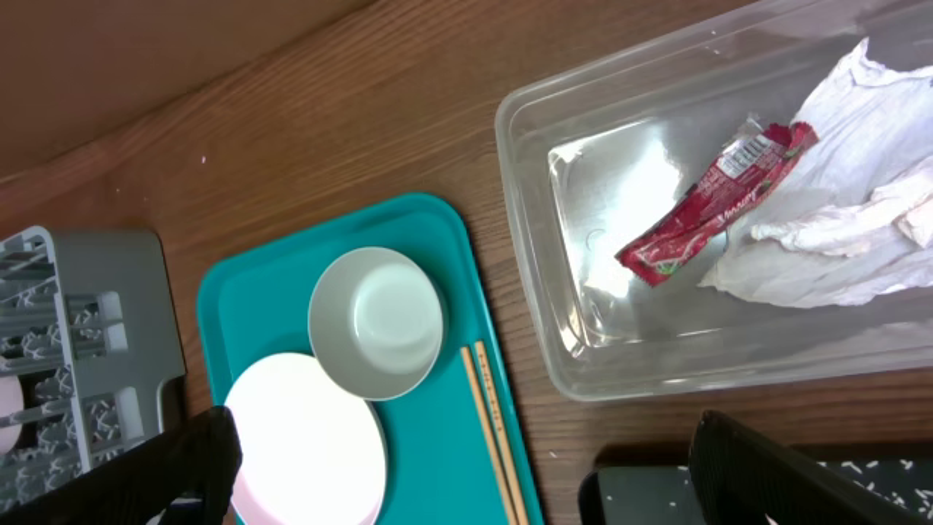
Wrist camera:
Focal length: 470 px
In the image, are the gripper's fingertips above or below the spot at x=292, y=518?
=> Above.
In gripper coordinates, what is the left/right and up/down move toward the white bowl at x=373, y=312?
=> Left: 80 mm and down: 145 mm.
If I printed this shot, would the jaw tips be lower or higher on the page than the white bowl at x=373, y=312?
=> Lower.
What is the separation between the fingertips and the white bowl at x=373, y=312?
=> 333 mm.
